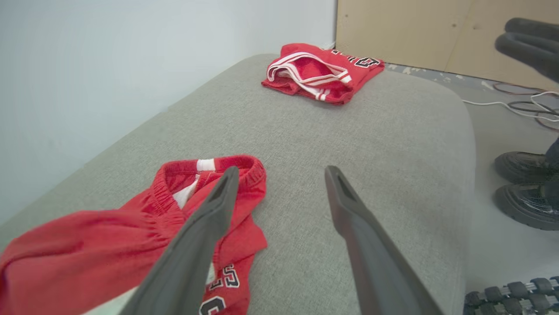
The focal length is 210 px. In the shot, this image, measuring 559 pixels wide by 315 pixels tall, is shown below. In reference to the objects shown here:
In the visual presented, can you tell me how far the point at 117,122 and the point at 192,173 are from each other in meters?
0.357

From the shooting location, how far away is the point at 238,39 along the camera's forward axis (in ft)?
2.142

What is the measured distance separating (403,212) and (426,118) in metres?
0.179

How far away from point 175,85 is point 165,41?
0.101m

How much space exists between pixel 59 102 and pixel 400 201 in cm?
57.4

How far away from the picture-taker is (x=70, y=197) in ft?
0.833

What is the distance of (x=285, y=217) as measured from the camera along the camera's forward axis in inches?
8.41

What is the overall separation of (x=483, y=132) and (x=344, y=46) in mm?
796

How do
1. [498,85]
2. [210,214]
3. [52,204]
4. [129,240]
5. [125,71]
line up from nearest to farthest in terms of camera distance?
[210,214] → [129,240] → [52,204] → [125,71] → [498,85]

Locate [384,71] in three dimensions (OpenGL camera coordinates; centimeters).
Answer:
(20.8, 19.2, -41.6)

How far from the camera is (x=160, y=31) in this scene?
46.7cm

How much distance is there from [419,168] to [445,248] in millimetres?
98

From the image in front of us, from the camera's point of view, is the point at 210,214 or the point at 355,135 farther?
the point at 355,135

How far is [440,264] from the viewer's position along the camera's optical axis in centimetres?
18.6

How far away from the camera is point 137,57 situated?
1.463 feet

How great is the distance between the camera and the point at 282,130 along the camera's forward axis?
30.1 centimetres

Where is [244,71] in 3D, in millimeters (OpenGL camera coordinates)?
(-79, 213, -465)

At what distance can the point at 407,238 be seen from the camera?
20.1cm

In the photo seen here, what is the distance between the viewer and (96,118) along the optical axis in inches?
16.56

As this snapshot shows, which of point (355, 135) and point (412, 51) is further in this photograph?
point (412, 51)

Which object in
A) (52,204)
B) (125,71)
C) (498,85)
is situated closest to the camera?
(52,204)

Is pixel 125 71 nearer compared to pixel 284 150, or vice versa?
pixel 284 150

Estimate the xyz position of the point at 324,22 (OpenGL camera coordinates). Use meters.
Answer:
(0.221, 0.730, -1.049)
